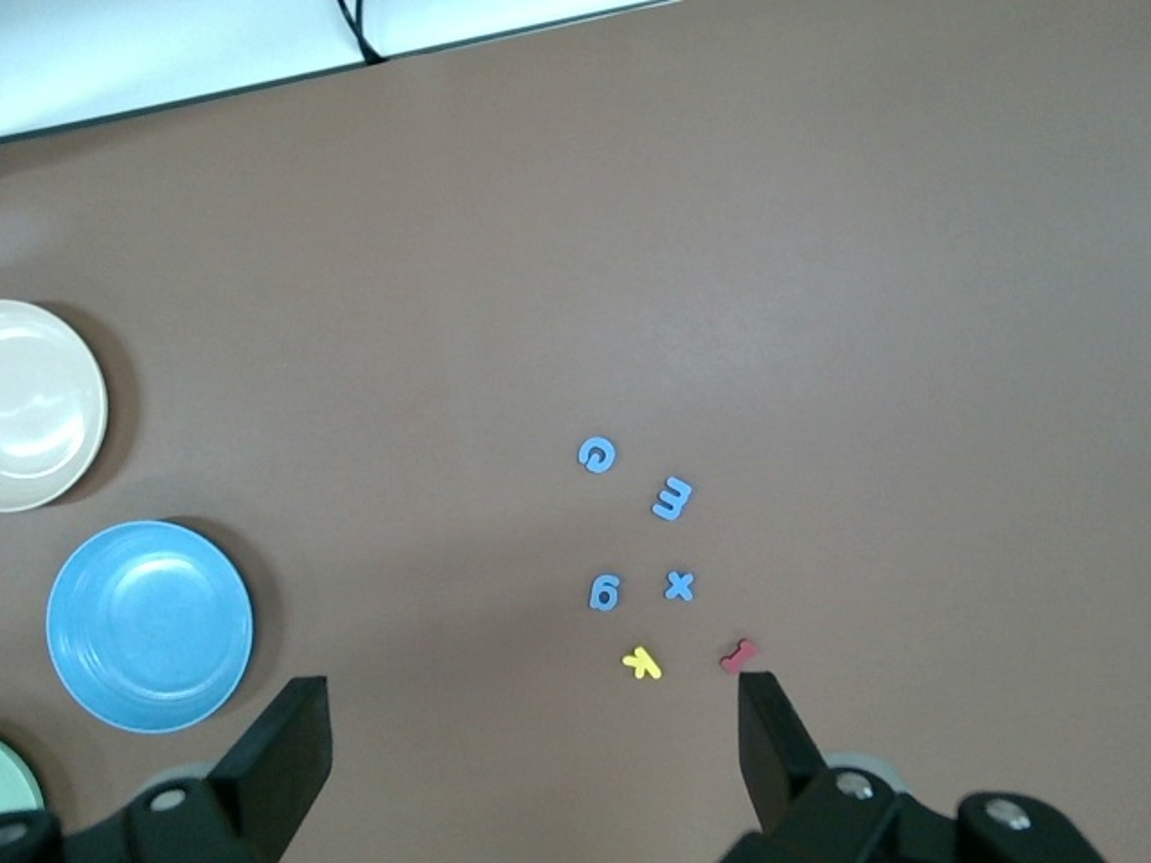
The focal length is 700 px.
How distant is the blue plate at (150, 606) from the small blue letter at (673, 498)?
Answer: 50.5 centimetres
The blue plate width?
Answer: 19.4 centimetres
